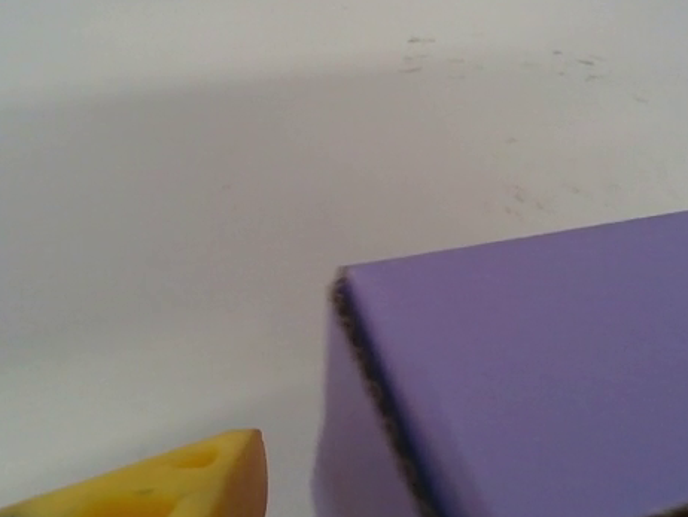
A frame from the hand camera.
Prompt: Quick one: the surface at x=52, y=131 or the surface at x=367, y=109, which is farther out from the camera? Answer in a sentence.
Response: Seen from the camera, of the surface at x=367, y=109 and the surface at x=52, y=131 the further one is the surface at x=367, y=109.

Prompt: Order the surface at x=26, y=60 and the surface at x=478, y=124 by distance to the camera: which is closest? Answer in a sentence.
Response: Of the surface at x=26, y=60 and the surface at x=478, y=124, the shallower in depth is the surface at x=26, y=60.

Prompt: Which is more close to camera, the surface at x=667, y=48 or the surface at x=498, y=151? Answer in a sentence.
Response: Comparing the surface at x=667, y=48 with the surface at x=498, y=151, the nearer to the camera is the surface at x=498, y=151.

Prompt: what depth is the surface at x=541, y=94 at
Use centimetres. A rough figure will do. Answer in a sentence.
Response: The surface at x=541, y=94 appears at a camera distance of 42 cm.

